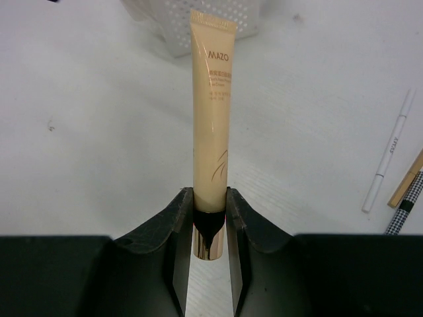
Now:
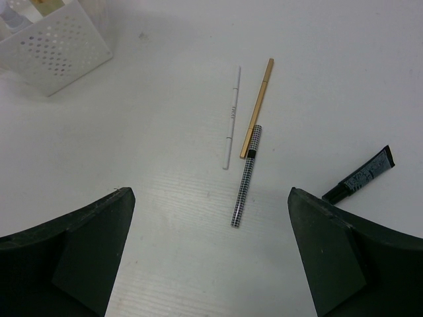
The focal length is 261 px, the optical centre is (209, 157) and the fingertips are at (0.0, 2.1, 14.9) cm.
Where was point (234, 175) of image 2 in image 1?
[374, 223]
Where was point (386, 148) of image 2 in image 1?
out of view
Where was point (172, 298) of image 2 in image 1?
out of view
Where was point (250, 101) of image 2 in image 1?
[418, 138]
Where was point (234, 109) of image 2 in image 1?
[396, 141]
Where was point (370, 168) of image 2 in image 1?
out of view
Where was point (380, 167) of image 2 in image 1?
out of view
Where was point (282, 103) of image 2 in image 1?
out of view
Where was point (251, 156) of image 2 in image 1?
[406, 208]
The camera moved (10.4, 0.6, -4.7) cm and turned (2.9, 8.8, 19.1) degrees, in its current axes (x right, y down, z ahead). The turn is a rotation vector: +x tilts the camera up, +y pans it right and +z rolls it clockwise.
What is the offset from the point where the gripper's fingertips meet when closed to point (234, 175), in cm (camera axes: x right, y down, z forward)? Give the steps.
Match in image 1: (374, 223)
Lens distortion: small
With the camera's turn undone = (374, 223) rotated by (-2.9, -8.8, -19.1) degrees = (337, 184)
Disparity in x = 337 − 234 = 103 px
Pixels from centre = 337 − 209 = 128 px
Depth = (focal length × move right − pixels from centre × move ahead) / disparity = (261 × 10.4 − 128 × (-4.7)) / 103 = (2714.4 − (-601.6)) / 103 = 3316 / 103 = 32.2 cm
Right of the camera = (x − centre x) × depth / focal length = (234 − 209) × 32.2 / 261 = 3.1 cm
Down from the camera = (y − centre y) × depth / focal length = (175 − 157) × 32.2 / 261 = 2.2 cm
Offset = (right, down, depth) − fingertips = (3.1, 2.2, 32.2) − (0.0, 2.1, 14.9) = (3.1, 0.1, 17.3) cm
Would the fingertips close on that exact spot? no
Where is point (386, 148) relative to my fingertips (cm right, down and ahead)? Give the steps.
Match in image 1: out of view, so can't triangulate
Depth by eye ≈ 29.1 cm
Right of the camera ≈ 20.0 cm
Down from the camera ≈ -1.0 cm
Offset = (right, down, depth) − fingertips = (20.0, -1.0, 29.1) − (0.0, 2.1, 14.9) = (20.0, -3.1, 14.2) cm
Would the fingertips close on that exact spot? no
